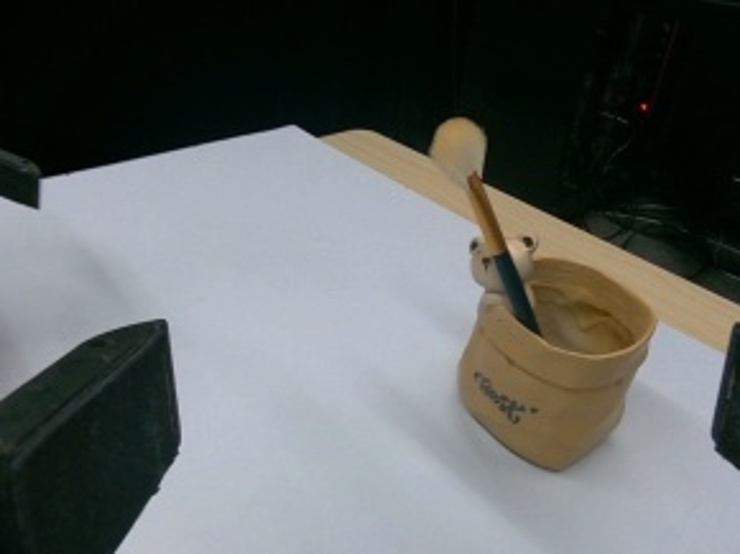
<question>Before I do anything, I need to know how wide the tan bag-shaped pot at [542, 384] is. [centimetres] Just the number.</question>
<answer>7.4</answer>
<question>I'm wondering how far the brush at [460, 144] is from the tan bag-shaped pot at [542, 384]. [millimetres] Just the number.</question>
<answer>107</answer>
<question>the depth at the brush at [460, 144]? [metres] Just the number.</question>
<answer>0.211</answer>
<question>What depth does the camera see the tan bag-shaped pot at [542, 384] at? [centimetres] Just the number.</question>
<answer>24.0</answer>
